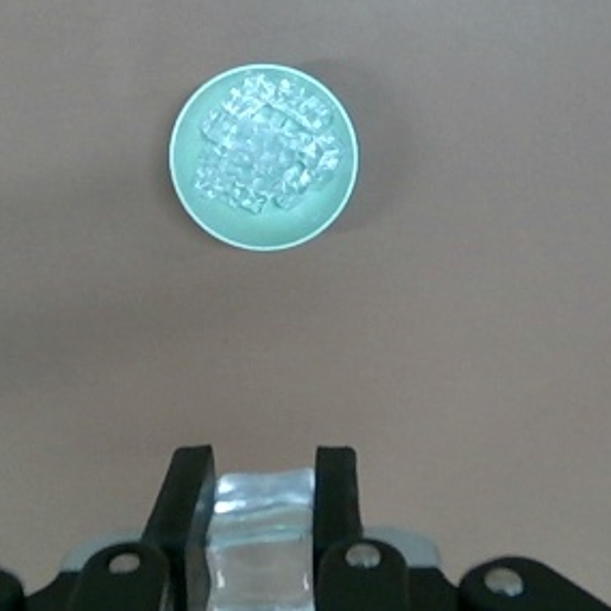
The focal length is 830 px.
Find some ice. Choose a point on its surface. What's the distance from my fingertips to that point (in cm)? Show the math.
Where the fingertips would meet: pixel (263, 492), depth: about 16.4 cm
Ice: pixel (266, 146), depth: about 61.8 cm
Forward = object depth - fingertip depth = 61.8 - 16.4 = 45.4 cm
Right of the fingertips: about -2.7 cm
Down from the fingertips: about -9.2 cm
Distance = sqrt(forward^2 + right^2 + down^2) = sqrt(45.4^2 + (-2.7)^2 + (-9.2)^2) = 46.4 cm
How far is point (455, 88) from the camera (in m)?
0.63
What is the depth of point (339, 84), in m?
0.63
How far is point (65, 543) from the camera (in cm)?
70.3
